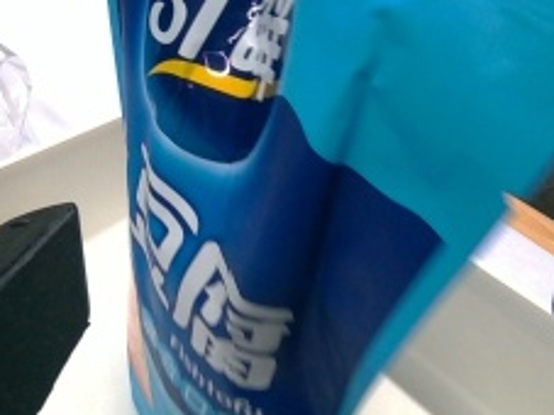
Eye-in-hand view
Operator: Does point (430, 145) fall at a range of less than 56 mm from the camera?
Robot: No
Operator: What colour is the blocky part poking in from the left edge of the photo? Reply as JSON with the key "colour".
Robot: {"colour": "black"}
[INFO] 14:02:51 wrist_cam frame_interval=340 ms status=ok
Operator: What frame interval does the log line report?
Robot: The log line reports a frame interval of 340 ms.
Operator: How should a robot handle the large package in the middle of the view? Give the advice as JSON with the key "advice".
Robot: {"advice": "Grip it gently but firmly across its body, since it looks flexible and may bend or crumple, and avoid sharp contact that could tear it."}
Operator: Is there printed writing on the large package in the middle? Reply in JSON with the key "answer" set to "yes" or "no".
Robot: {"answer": "yes"}
